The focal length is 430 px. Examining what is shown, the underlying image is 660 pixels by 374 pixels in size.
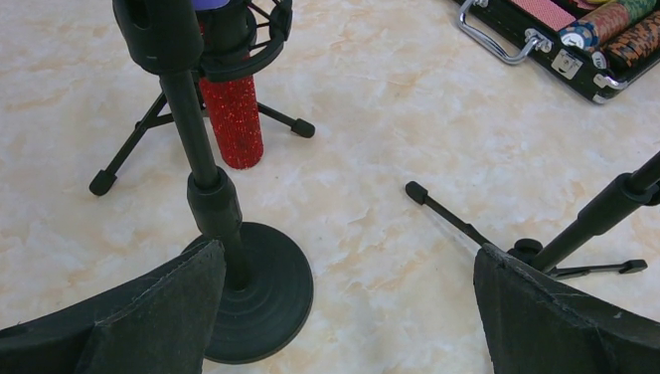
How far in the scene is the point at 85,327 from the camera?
7.7 cm

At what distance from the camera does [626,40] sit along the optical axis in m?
0.48

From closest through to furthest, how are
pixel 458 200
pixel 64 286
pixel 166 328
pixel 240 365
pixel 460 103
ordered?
pixel 166 328 < pixel 240 365 < pixel 64 286 < pixel 458 200 < pixel 460 103

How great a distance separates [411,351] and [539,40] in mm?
375

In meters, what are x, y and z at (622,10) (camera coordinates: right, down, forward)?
(0.350, -0.211, 0.502)

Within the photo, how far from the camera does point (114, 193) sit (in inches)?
14.78

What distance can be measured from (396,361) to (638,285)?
22.7 centimetres

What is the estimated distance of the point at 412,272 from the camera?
352 mm

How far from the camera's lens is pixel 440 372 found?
30.9cm

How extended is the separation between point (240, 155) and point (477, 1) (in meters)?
0.35

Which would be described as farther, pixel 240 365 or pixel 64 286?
pixel 64 286

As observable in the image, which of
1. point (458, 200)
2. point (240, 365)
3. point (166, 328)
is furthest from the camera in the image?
point (458, 200)

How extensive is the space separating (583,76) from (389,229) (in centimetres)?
29.3

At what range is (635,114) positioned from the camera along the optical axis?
472 millimetres

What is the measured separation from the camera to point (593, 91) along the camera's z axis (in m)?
0.46

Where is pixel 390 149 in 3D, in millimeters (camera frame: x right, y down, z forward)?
(59, -36, 421)

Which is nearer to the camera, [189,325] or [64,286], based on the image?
[189,325]

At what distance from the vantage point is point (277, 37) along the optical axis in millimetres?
247

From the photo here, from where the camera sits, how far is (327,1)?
0.55 metres

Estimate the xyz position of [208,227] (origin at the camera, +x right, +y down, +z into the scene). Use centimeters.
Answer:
(-6.4, 2.1, 22.7)

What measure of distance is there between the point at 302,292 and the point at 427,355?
4.14 inches

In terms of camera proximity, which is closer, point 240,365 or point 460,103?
point 240,365

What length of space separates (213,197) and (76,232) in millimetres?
212
